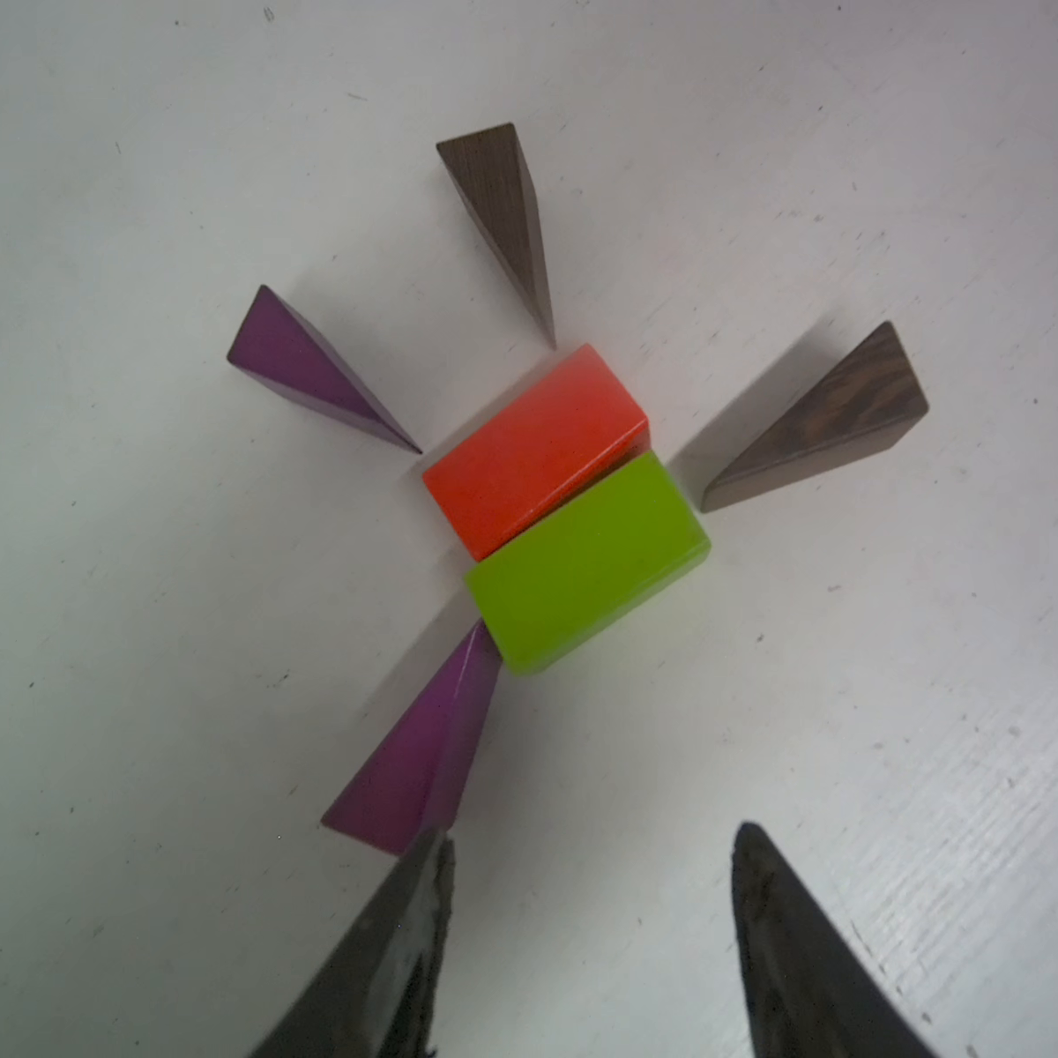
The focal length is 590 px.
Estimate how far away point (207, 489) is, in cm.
20.8
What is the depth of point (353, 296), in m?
0.215
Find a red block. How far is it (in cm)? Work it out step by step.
Location: (532, 447)
Endpoints: (444, 511), (626, 389)
Apparent span = √((626 − 444)² + (511 − 389)²) = 219 px
Real span ≈ 5.9 cm
Depth = focal length × real span ÷ apparent span = 590 × 5.9 ÷ 219 = 15.9 cm
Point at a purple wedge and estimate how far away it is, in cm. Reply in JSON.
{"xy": [312, 376], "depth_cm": 17.9}
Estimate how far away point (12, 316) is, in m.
0.237
